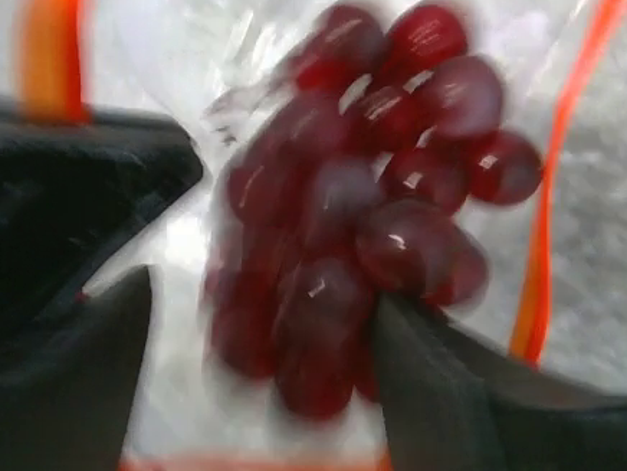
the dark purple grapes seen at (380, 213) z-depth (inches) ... 5.1
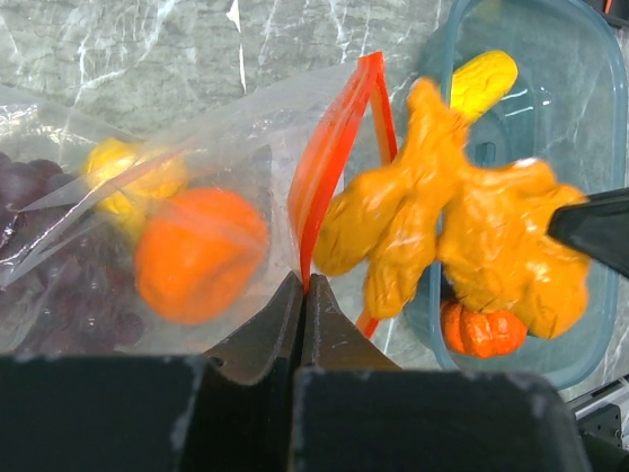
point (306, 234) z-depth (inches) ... 5.3
